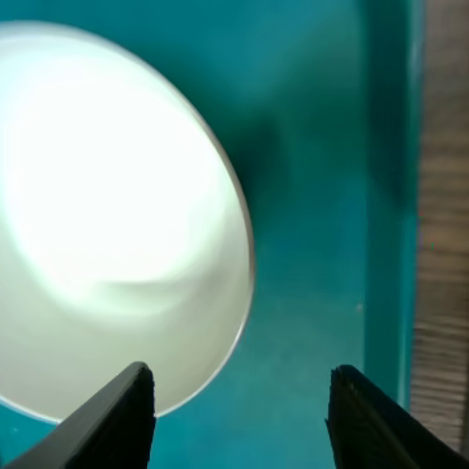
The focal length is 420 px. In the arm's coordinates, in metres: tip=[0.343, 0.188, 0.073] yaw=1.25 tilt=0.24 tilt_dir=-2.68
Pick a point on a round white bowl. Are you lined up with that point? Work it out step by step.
Round white bowl: at (56, 206)
Spot straight below the gripper: (274, 270)
Error right in the picture ≈ -0.084 m
Error up in the picture ≈ 0.026 m
Picture right, in the arm's axes = (cos(yaw), sin(yaw)) = (cos(1.25), sin(1.25)) = (0.315, 0.949)
Picture up, in the arm's axes = (-sin(yaw), cos(yaw)) = (-0.949, 0.315)
Move = error right * picture right + error up * picture up = -0.084 * (0.315, 0.949) + 0.026 * (-0.949, 0.315) = (-0.051, -0.072) m
Target = tip + move = (0.343, 0.188) + (-0.051, -0.072) = (0.292, 0.116) m
Distance to move = sqrt((-0.051)^2 + (-0.072)^2) = 0.088 m
Lined up (within 0.02 m)? 0.088 >= 0.02, so no
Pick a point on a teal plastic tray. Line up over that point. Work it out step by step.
Teal plastic tray: at (293, 71)
Spot straight below the gripper: (274, 270)
Error right in the picture ≈ 0.004 m
Error up in the picture ≈ 0.075 m
Picture right, in the arm's axes = (cos(yaw), sin(yaw)) = (cos(1.25), sin(1.25)) = (0.315, 0.949)
Picture up, in the arm's axes = (-sin(yaw), cos(yaw)) = (-0.949, 0.315)
Move = error right * picture right + error up * picture up = 0.004 * (0.315, 0.949) + 0.075 * (-0.949, 0.315) = (-0.070, 0.027) m
Target = tip + move = (0.343, 0.188) + (-0.070, 0.027) = (0.273, 0.215) m
Distance to move = sqrt((-0.070)^2 + 0.027^2) = 0.075 m
Lined up before the move (within 0.02 m)? 0.075 >= 0.02, so no
